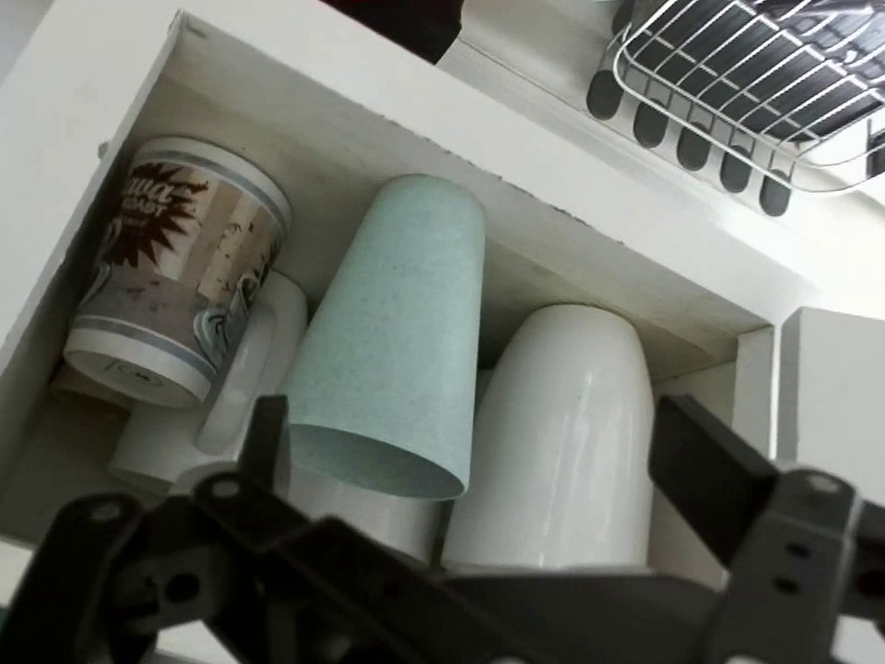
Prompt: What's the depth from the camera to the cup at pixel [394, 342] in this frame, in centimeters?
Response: 25.7 centimeters

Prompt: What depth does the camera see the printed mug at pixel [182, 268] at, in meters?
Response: 0.308 meters

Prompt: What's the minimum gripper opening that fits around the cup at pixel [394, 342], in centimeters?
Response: 7.1 centimeters

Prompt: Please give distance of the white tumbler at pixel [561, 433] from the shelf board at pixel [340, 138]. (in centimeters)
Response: 17.7 centimeters

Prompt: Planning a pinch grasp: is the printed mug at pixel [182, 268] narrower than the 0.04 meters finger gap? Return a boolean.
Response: false

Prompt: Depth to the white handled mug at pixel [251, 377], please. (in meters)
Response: 0.354 meters

